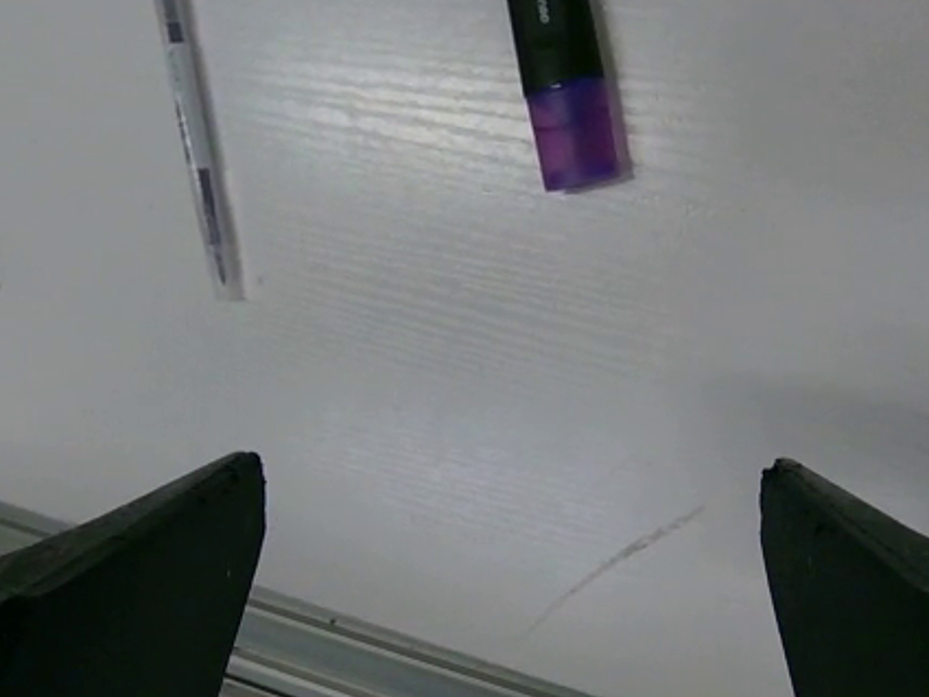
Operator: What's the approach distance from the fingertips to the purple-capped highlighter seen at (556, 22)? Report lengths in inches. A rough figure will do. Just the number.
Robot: 7
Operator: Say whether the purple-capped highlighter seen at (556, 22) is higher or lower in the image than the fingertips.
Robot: higher
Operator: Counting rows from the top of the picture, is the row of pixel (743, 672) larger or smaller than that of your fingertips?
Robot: larger
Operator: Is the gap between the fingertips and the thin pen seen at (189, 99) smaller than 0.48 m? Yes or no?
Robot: yes
